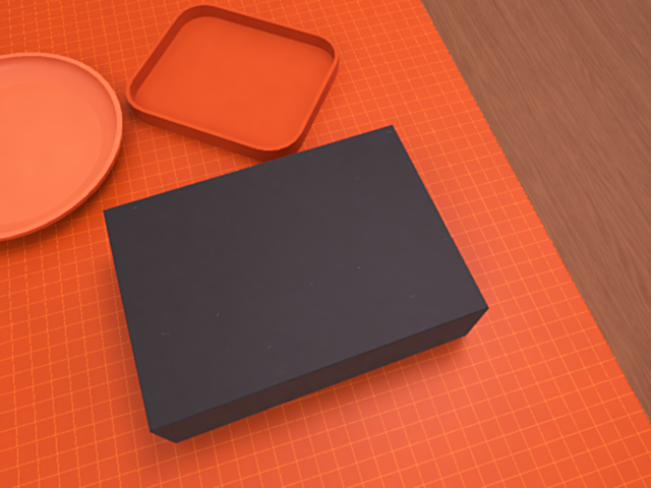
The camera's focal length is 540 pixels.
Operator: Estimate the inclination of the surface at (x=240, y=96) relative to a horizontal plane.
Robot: 0 deg.
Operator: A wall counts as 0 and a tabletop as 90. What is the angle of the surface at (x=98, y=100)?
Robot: 64 deg.
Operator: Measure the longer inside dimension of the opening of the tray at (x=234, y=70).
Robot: 7.0 inches.
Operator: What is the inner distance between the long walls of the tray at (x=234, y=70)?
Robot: 6.0 inches.
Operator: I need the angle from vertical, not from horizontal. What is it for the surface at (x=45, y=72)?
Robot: 61 deg.
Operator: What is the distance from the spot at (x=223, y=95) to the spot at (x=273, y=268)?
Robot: 9.4 inches.
